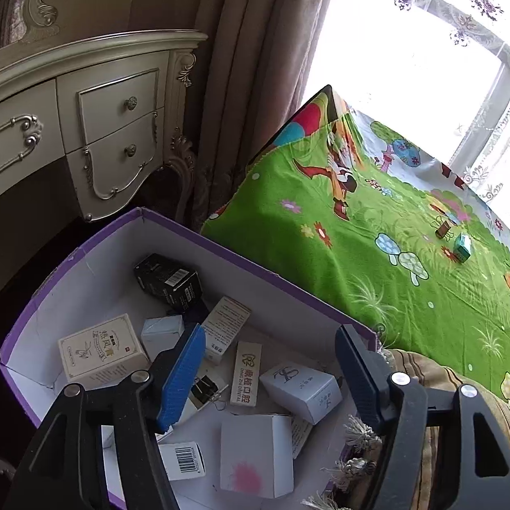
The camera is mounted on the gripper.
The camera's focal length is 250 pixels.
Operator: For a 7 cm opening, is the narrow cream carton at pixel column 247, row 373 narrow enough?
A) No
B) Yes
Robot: B
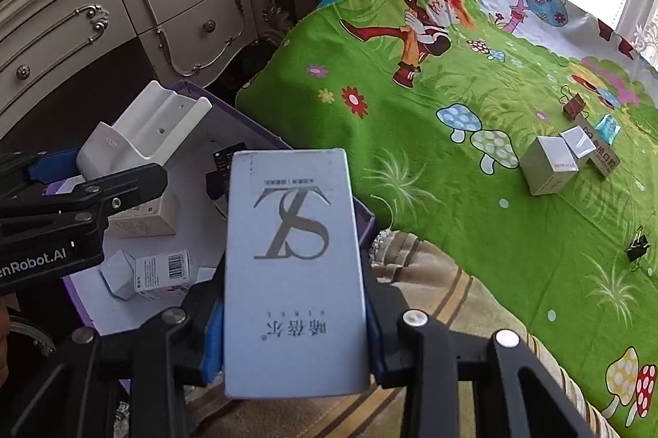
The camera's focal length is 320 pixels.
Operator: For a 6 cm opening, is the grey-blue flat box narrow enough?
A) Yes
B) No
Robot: A
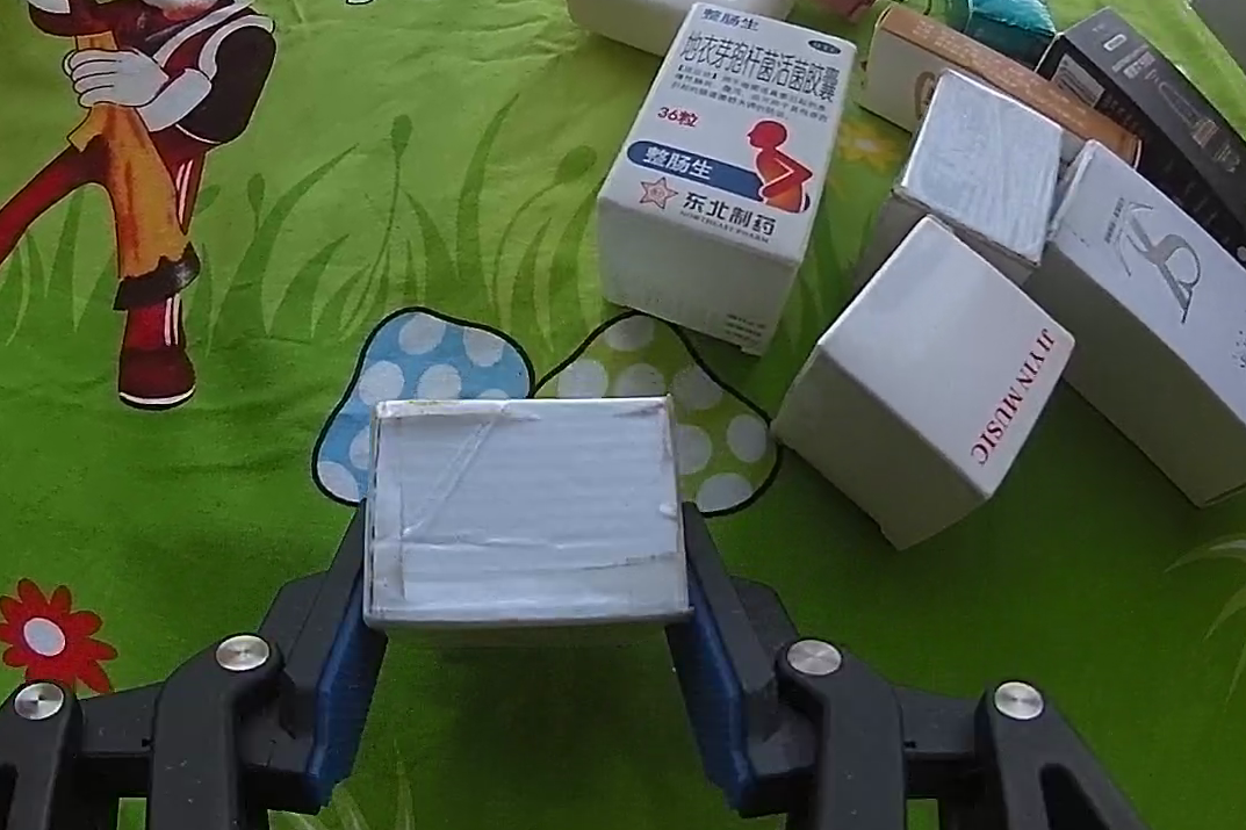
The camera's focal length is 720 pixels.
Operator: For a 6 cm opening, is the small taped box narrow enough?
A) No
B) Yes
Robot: B
